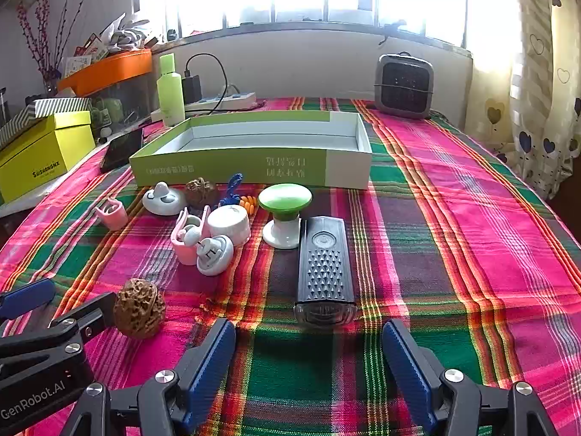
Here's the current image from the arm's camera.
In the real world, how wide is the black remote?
2.5 cm.

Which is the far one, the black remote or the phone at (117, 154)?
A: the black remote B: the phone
B

